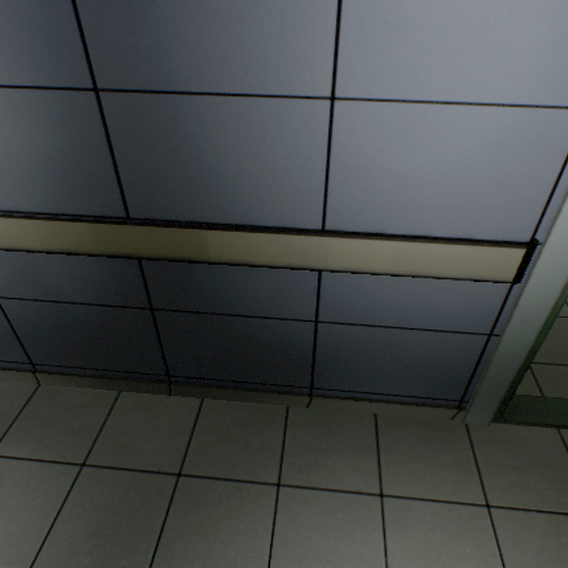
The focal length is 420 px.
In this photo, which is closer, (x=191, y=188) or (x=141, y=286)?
(x=191, y=188)

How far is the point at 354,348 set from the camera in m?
2.11

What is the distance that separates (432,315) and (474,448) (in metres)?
0.83

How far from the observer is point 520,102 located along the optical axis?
141 cm

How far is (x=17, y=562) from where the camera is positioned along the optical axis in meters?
1.72

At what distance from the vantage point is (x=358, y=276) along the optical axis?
1.86 m

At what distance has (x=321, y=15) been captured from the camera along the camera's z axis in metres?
1.34

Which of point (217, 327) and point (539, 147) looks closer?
point (539, 147)

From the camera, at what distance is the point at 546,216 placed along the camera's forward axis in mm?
1618

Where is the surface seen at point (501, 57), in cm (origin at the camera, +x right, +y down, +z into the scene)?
(66, -68, 135)

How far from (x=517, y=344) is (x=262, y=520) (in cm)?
143

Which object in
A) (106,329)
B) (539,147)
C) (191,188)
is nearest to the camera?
(539,147)

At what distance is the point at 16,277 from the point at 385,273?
175 cm

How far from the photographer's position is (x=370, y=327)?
79.6 inches

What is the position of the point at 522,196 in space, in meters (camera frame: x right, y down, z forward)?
(0.87, -0.31, 1.58)

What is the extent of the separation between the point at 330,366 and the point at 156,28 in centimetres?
160

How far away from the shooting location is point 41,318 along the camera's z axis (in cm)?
221

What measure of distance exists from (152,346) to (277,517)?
107 centimetres

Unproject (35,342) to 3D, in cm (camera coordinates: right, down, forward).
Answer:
(-138, 33, 233)

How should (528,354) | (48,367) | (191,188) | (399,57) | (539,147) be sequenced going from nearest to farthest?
(399,57) < (539,147) < (191,188) < (528,354) < (48,367)

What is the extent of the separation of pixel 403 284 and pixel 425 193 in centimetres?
41

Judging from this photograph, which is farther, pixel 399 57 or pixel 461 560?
pixel 461 560

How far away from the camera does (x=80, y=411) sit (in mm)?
2358
